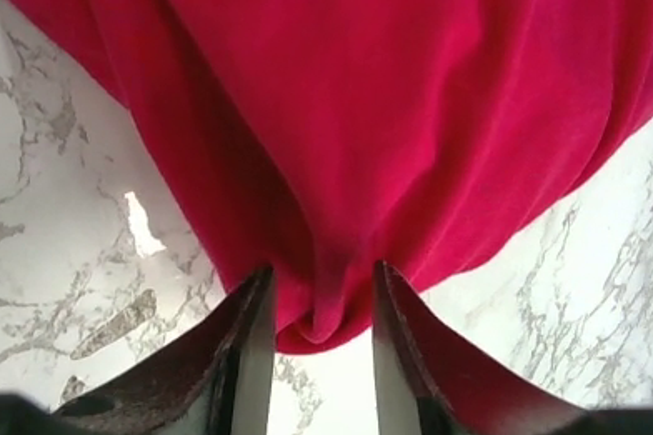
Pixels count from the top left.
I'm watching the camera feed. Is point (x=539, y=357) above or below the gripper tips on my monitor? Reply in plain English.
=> In the camera image, point (x=539, y=357) is below the gripper tips.
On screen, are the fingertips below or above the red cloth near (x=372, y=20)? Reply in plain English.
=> The fingertips appear below the red cloth near (x=372, y=20) in the camera image.
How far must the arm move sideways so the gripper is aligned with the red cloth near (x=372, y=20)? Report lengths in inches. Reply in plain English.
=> To line the gripper up with the red cloth near (x=372, y=20), it needs to move 0.5in right.
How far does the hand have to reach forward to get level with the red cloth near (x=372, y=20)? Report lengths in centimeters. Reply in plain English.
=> Measured along the approach axis, the fingertips are short of the red cloth near (x=372, y=20) by 4.5cm.
